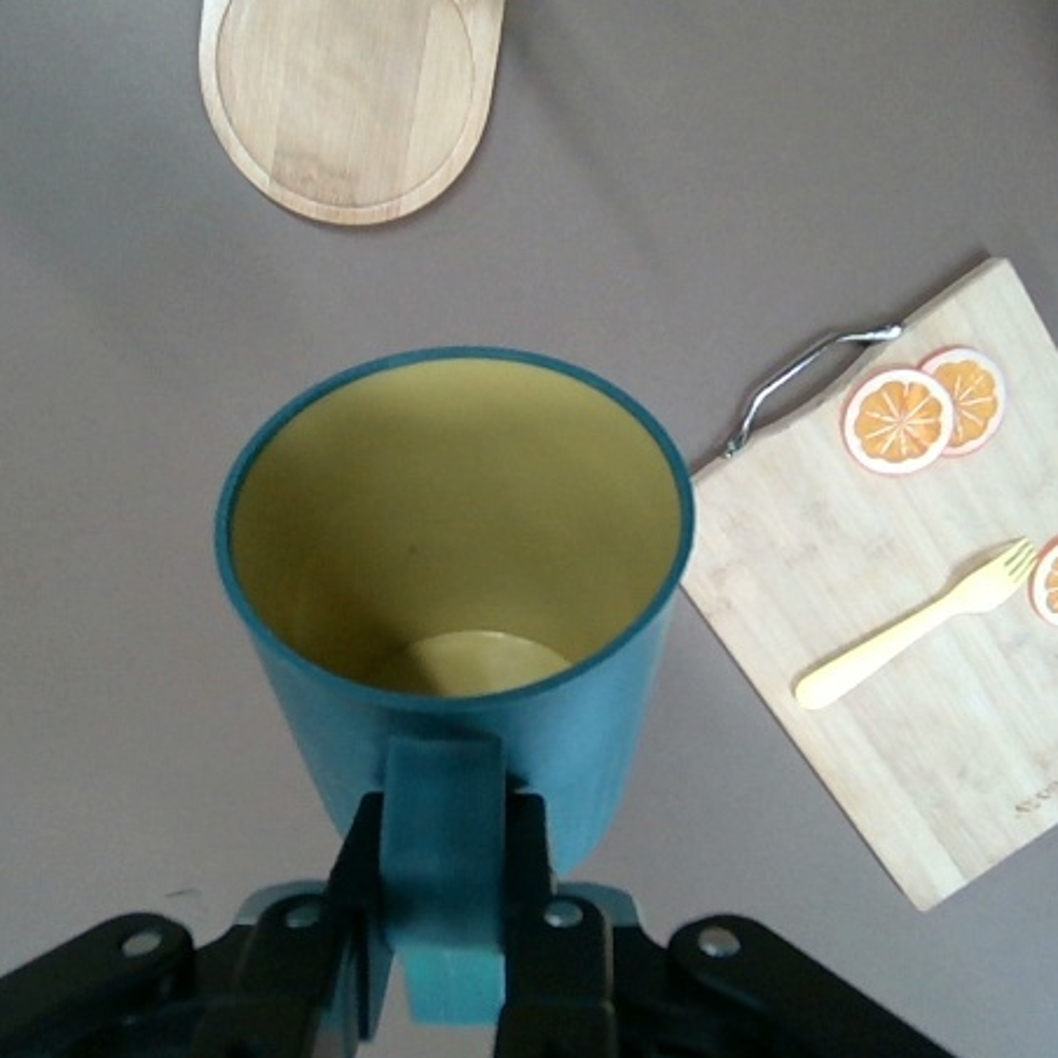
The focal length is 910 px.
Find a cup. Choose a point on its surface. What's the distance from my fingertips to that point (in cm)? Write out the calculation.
Where the fingertips would meet: pixel (451, 882), depth ≈ 16.4 cm
Cup: pixel (457, 530), depth ≈ 21.0 cm
Ahead = object depth - fingertip depth = 21.0 - 16.4 = 4.6 cm
Right of the fingertips ≈ -0.1 cm
Down from the fingertips ≈ -6.4 cm
Total distance = sqrt(ahead^2 + right^2 + down^2) = sqrt(4.6^2 + (-0.1)^2 + (-6.4)^2) = 7.9 cm
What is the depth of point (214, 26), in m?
0.415
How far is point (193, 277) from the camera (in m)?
0.453
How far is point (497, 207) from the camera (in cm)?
45.7
